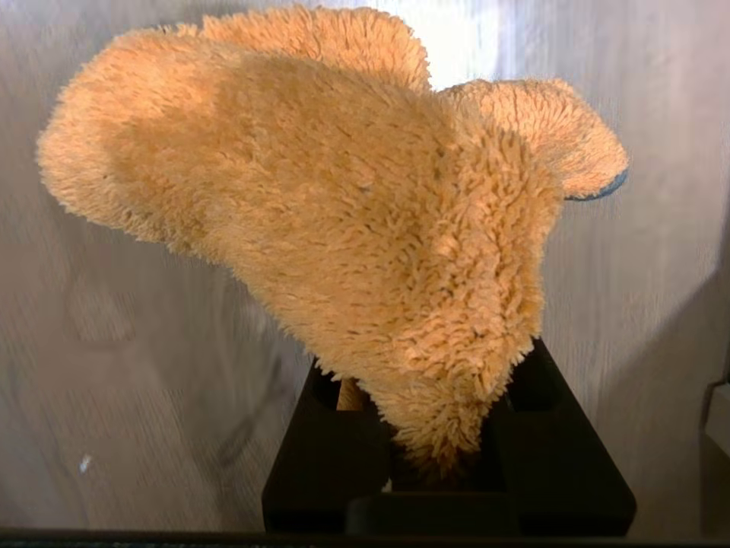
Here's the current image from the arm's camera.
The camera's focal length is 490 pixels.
Seen from the camera, of the surface at (246, 313) and the surface at (195, 502) the further one is the surface at (195, 502).
Seen from the camera, of the surface at (572, 43) and the surface at (631, 435) the further one is the surface at (631, 435).
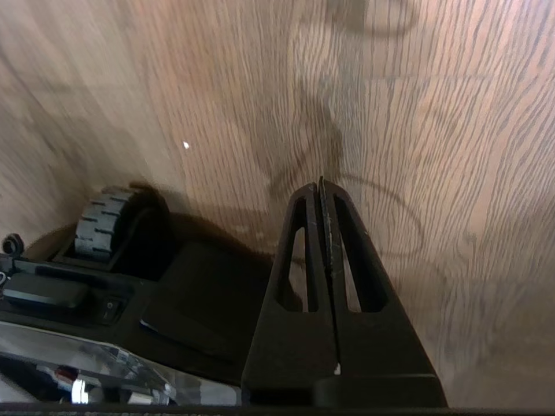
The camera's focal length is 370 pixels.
Seen from the camera, of the base wheel seen at (100, 223) and the surface at (177, 393) the further one is the base wheel seen at (100, 223).
Seen from the camera, of the surface at (112, 353) and the surface at (167, 280) the further one is the surface at (167, 280).
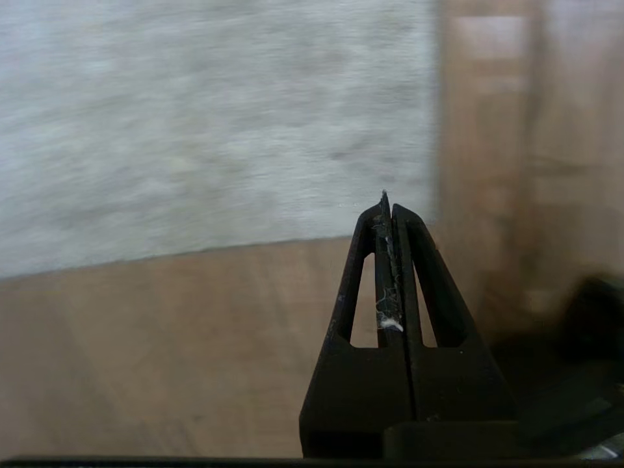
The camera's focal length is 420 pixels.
Seen from the camera, of the surface at (392, 35) and the floor seen at (132, 351) the further one is the floor seen at (132, 351).
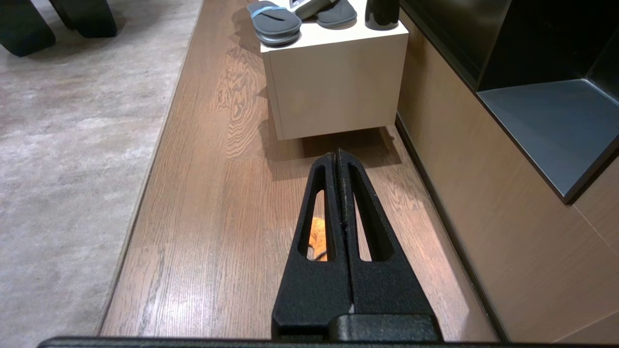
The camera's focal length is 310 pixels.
Seen from the camera, of the surface at (39, 43) and the surface at (607, 94) the further one is the surface at (39, 43).
